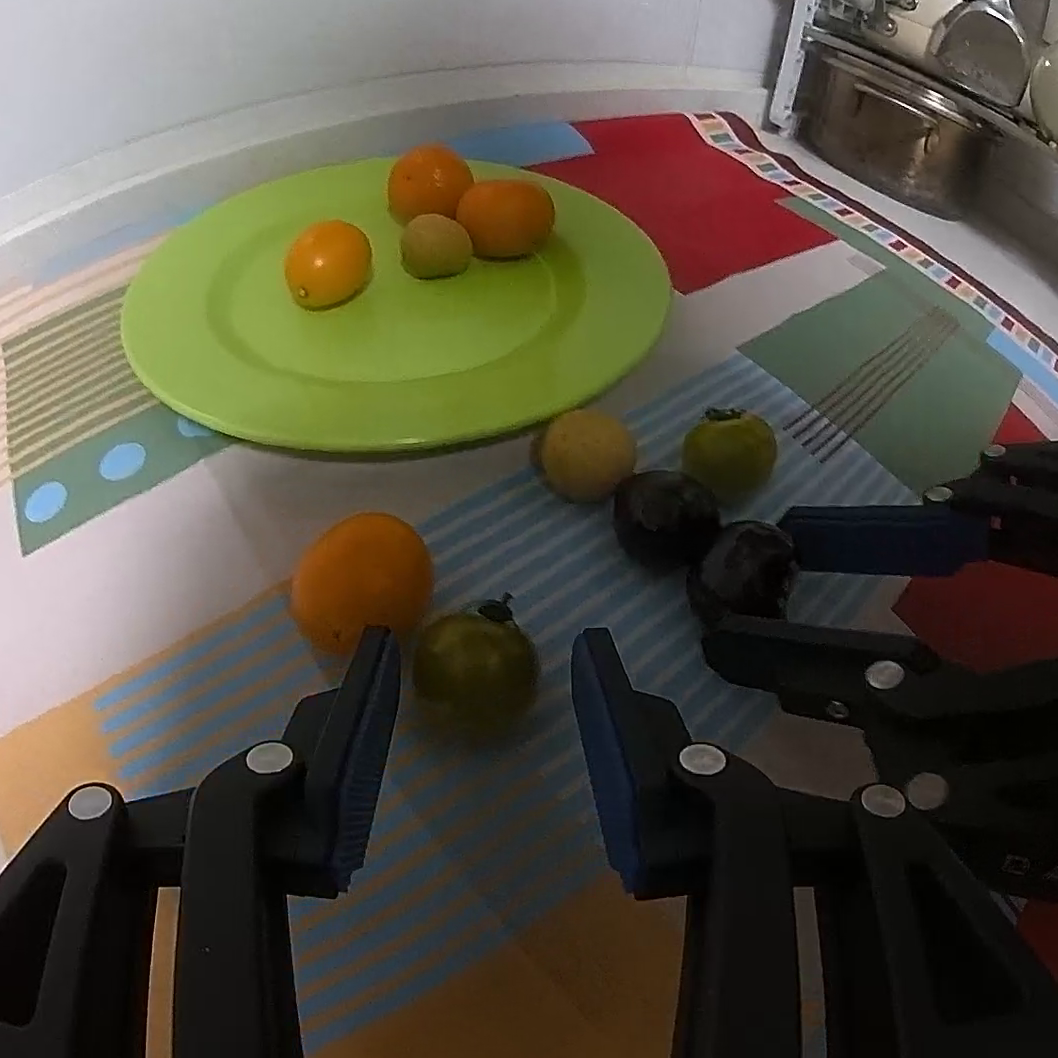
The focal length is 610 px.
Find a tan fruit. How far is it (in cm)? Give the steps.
Position in the image: (583, 453)
Edges: (550, 488), (618, 420)
Size in pixels = sqrt((618 - 550)^2 + (488 - 420)^2) = 96 px
True size: about 2.6 cm
Distance = focal length * true size / size in pixels = 610 * 2.6 / 96 = 16.5 cm
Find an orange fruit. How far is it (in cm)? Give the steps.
Position in the image: (367, 570)
Edges: (289, 606), (430, 556)
Size in pixels = sqrt((430 - 289)^2 + (606 - 556)^2) = 150 px
True size: about 3.3 cm
Distance = focal length * true size / size in pixels = 610 * 3.3 / 150 = 13.4 cm
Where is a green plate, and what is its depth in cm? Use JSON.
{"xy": [494, 349], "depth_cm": 21.1}
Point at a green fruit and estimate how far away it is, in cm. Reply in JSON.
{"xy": [728, 453], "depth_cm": 16.3}
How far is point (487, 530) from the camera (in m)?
0.17
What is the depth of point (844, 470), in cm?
18.9
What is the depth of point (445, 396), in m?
0.18
